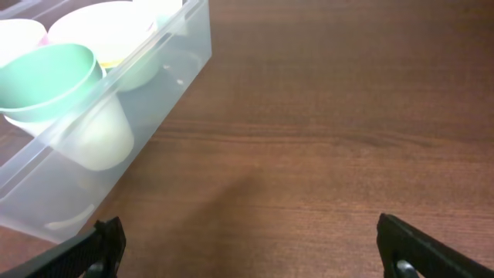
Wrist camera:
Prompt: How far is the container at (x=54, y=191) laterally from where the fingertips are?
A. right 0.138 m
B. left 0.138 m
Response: B. left 0.138 m

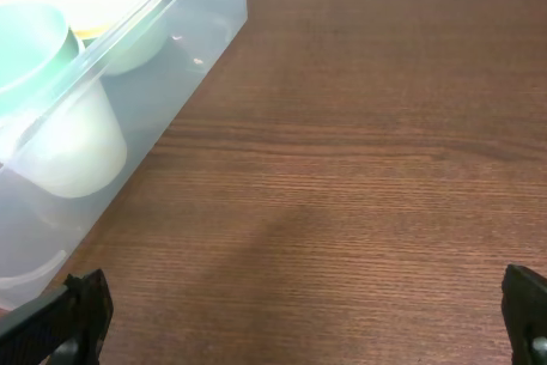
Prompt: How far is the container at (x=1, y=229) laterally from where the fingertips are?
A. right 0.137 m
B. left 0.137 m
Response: B. left 0.137 m

